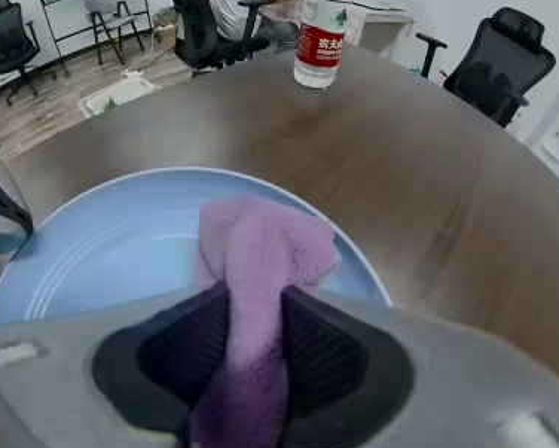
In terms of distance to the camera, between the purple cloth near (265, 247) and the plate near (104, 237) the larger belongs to the plate.
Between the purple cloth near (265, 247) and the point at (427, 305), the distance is 14.4 cm.
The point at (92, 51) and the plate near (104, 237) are 358.9 cm apart.
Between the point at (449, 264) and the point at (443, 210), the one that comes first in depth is the point at (449, 264).
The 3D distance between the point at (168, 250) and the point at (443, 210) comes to 25.7 cm.
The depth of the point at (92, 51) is 178.5 cm.
